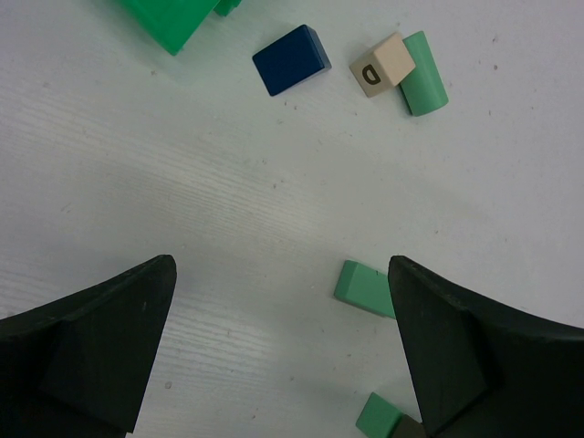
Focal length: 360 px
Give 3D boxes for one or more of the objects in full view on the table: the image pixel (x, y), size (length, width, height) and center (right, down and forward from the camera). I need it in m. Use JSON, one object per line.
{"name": "dark blue block", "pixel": [299, 55], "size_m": [0.036, 0.030, 0.026], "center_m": [-0.001, -0.103, 0.233]}
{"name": "wooden letter cube", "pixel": [381, 68], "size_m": [0.034, 0.030, 0.027], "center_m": [0.067, -0.114, 0.267]}
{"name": "green cylinder", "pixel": [423, 89], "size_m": [0.059, 0.026, 0.027], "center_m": [0.096, -0.112, 0.281]}

